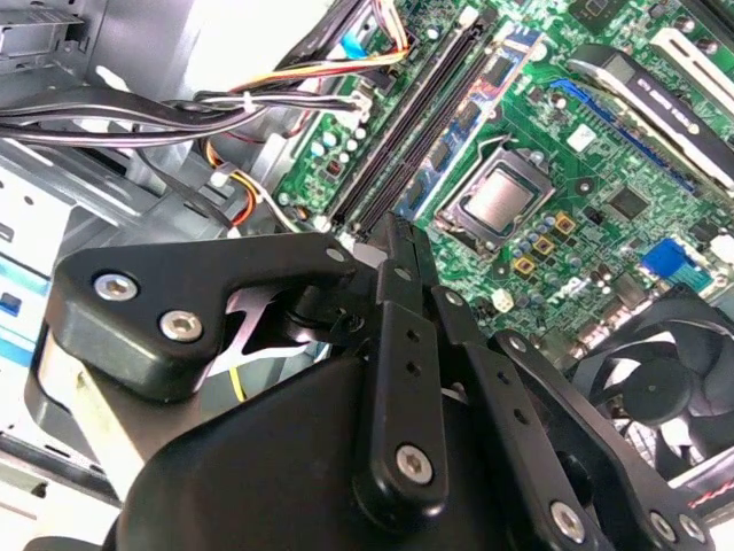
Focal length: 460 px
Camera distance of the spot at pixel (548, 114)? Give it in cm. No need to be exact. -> about 26 cm
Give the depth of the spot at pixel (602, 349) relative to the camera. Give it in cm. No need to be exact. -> about 28 cm
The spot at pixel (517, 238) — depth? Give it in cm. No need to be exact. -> about 30 cm
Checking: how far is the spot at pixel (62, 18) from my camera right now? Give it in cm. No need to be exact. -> about 25 cm
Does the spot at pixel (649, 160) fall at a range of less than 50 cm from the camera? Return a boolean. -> true
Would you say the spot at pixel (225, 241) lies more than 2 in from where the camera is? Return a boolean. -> true
